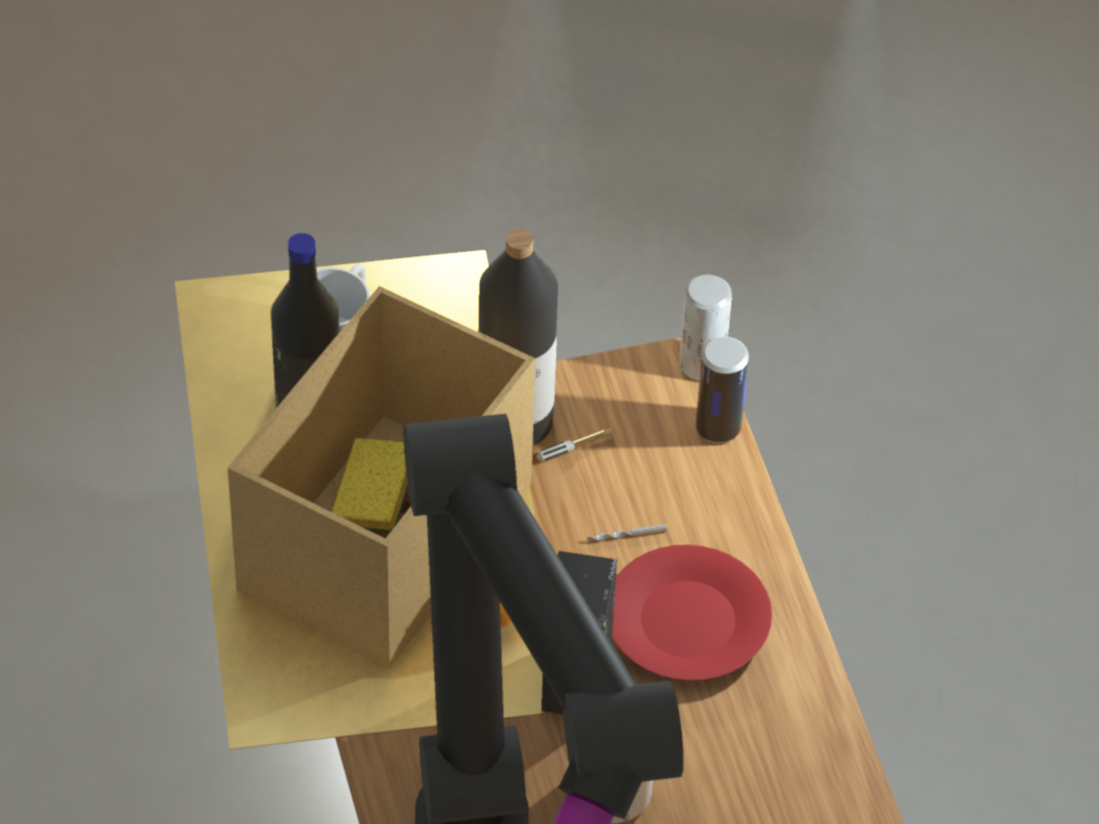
Estimate the distance from the camera to the plate seen at (690, 612). Close to 4.02 m.
Estimate the distance from the camera to the screwdriver seen at (567, 446). Close to 4.15 m.
Estimate the distance from the camera to pixel (652, 662). Close to 3.96 m.
Estimate the distance from the camera to the can seen at (702, 319). Close to 4.14 m.
